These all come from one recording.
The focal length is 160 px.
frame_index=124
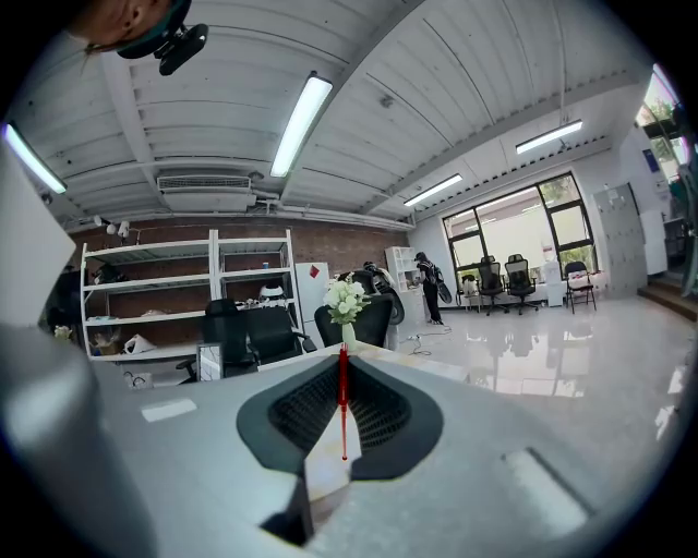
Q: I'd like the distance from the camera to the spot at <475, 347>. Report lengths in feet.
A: 5.7
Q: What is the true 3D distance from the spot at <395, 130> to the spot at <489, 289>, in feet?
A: 11.5
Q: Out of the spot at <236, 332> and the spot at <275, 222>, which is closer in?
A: spot at <236, 332>
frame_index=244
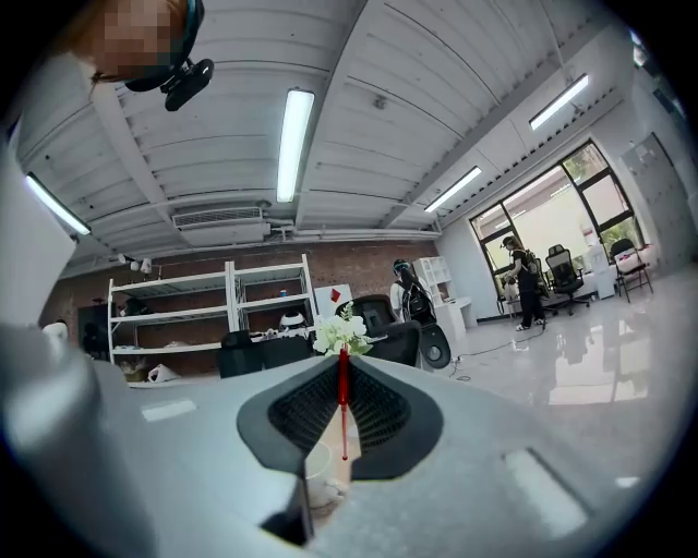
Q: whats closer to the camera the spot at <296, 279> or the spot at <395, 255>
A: spot at <296, 279>
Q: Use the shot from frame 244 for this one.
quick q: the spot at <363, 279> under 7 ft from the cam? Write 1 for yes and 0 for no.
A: 0
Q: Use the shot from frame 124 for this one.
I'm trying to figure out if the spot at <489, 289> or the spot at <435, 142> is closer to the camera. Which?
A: spot at <435, 142>
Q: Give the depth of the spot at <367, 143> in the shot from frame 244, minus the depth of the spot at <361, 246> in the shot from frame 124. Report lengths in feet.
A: -6.9
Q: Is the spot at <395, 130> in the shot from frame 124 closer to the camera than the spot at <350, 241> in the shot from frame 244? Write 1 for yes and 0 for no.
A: 1
